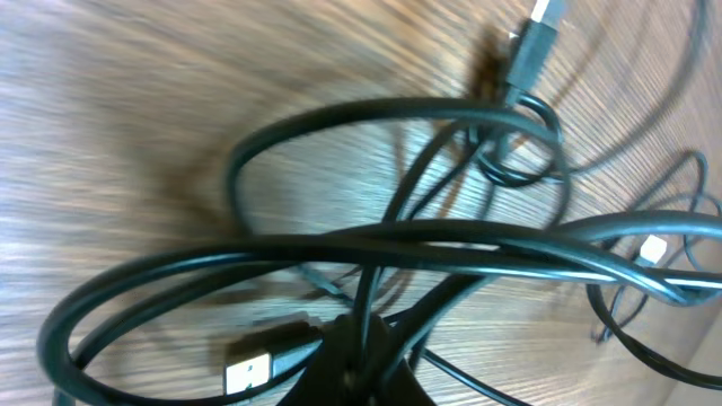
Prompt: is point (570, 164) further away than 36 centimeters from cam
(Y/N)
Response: N.

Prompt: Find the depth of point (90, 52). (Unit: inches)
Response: ~2.6 inches.

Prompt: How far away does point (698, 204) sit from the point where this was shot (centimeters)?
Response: ~32.8 centimeters.

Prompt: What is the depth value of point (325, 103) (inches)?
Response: ~3.7 inches.

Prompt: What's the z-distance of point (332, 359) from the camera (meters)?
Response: ~0.068 meters.

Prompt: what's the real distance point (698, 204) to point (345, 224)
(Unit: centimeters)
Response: ~37.8 centimeters.

